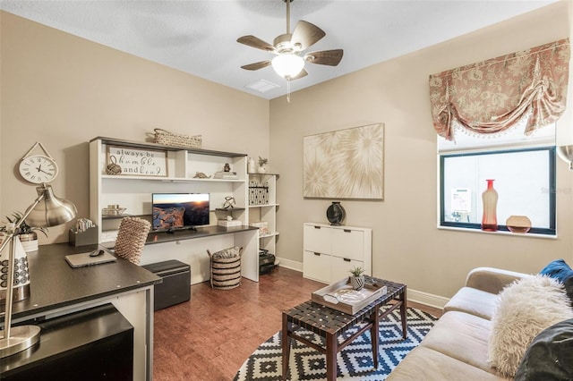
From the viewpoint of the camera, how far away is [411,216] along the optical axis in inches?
125

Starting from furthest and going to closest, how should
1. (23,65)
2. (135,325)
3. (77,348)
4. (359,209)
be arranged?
(359,209), (23,65), (135,325), (77,348)

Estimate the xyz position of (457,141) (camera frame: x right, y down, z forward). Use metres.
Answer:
(1.85, -0.53, 2.95)

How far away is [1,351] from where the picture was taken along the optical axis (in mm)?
1063

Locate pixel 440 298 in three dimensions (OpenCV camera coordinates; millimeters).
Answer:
(1652, 1161, 2947)

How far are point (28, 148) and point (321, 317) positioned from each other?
3.00 meters

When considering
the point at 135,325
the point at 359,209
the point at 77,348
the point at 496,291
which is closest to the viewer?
the point at 77,348

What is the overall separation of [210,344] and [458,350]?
5.88ft

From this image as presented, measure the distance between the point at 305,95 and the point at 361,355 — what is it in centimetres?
346

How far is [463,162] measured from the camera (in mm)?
2969

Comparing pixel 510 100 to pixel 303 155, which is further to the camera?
pixel 303 155

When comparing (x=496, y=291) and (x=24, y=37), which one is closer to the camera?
(x=496, y=291)

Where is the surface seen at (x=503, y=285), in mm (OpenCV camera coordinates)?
(1649, 724, 2080)

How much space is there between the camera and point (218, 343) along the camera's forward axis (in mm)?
2277

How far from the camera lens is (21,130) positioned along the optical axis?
2.51 meters

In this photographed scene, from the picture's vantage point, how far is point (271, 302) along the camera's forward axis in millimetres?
3100

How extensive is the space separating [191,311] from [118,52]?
2.96 m

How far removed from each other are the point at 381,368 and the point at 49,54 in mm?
4005

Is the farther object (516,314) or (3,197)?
(3,197)

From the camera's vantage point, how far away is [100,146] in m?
2.68

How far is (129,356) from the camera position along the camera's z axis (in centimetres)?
134

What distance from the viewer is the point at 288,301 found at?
10.3 feet

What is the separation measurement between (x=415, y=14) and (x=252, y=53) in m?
1.70
